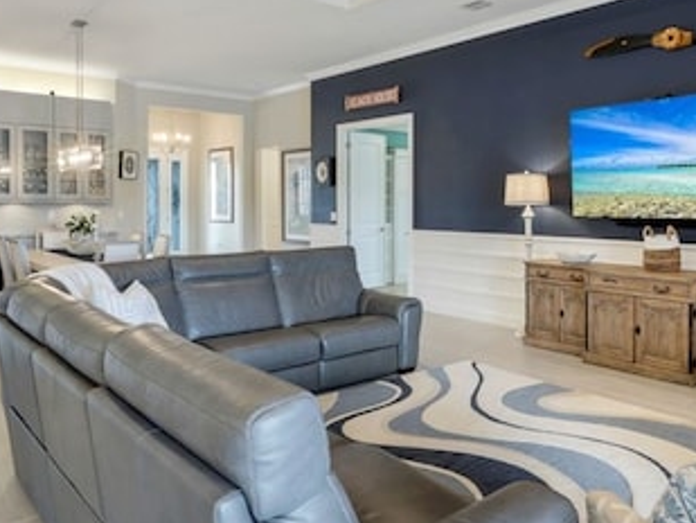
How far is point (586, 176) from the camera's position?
16.2ft

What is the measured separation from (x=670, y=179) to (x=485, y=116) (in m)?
2.11

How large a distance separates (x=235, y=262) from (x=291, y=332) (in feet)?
2.35

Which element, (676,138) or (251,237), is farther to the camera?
(251,237)

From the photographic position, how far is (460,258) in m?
6.45

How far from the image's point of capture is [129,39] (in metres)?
6.75

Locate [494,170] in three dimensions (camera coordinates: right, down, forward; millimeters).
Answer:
(1467, -913, 5932)

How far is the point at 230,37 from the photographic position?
21.6 ft

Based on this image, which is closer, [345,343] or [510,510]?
[510,510]

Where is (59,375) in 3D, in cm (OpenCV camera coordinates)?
(-81, 32, 195)

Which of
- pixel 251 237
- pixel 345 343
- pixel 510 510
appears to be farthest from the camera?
pixel 251 237

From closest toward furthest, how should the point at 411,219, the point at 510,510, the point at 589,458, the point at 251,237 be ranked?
the point at 510,510
the point at 589,458
the point at 411,219
the point at 251,237

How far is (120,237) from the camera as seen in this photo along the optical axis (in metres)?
8.72

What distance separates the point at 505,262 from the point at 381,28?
2633mm

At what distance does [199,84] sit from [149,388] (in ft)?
28.0

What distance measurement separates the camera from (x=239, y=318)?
4207mm

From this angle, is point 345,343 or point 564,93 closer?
point 345,343

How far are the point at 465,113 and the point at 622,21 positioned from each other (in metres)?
1.89

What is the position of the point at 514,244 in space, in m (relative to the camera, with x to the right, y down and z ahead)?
(1.62, -0.17, 5.78)

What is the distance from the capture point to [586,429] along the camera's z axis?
3.23 m

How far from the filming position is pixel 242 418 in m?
1.13

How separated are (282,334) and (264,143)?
6543 mm

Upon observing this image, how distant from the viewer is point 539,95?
5.39m
